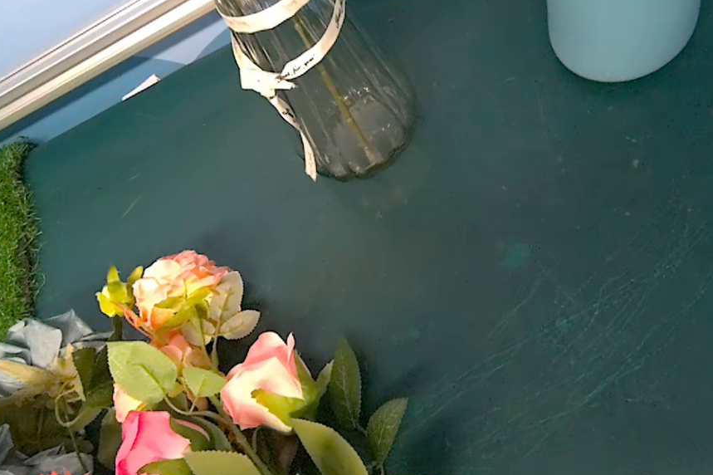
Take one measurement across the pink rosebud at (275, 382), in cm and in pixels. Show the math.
Physical span ≈ 5.1 cm
Edges: (227, 375), (304, 387)
Apparent span = sqrt((304 - 227)^2 + (387 - 375)^2) = 78 px
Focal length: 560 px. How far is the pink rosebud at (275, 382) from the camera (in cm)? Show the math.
Depth = focal length * physical span / apparent span = 560 * 5.1 / 78 = 36.6 cm
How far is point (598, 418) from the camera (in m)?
0.332
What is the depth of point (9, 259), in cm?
56.5
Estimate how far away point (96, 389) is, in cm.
42.5
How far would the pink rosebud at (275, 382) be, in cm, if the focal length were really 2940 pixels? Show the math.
Depth = focal length * physical span / apparent span = 2940 * 5.1 / 78 = 192.2 cm
